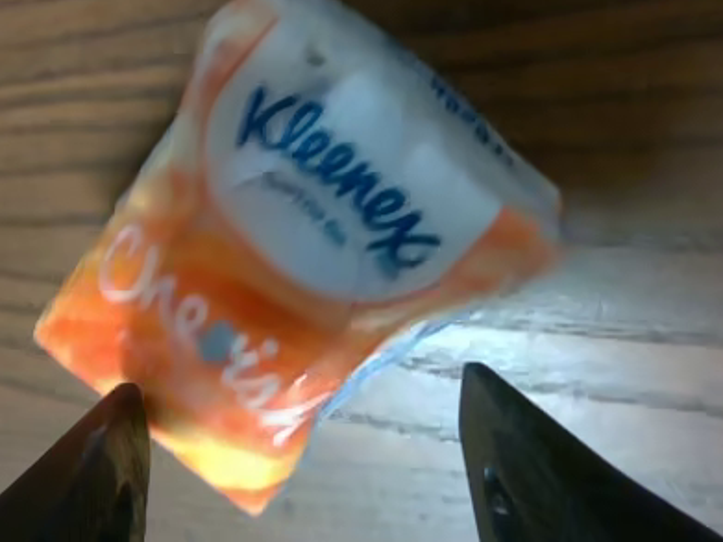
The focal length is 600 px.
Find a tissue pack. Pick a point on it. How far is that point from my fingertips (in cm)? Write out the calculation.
Where the fingertips would meet: at (285, 426), depth ≈ 9.5 cm
Tissue pack: at (293, 248), depth ≈ 8.0 cm
Ahead = object depth - fingertip depth = 8.0 - 9.5 = -1.5 cm
Right of the fingertips ≈ 0.1 cm
Down from the fingertips ≈ -2.9 cm
Distance = √(ahead² + right² + down²) = √((-1.5)² + 0.1² + (-2.9)²) = 3.3 cm
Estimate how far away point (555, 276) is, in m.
0.100
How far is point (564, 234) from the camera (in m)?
0.097
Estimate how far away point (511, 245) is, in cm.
7.7
